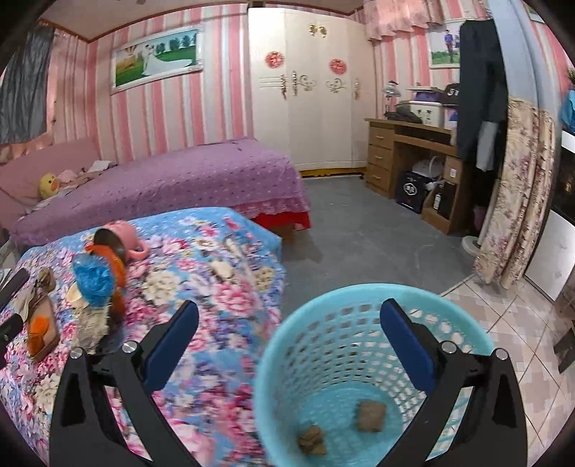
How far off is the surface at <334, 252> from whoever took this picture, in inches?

47.7 in

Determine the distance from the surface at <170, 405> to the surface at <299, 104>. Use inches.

100.8 in

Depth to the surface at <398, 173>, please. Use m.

1.795 m

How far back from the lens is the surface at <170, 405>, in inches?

4.9 in

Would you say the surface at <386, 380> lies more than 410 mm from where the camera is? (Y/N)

N

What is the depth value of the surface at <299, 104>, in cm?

212.5 cm

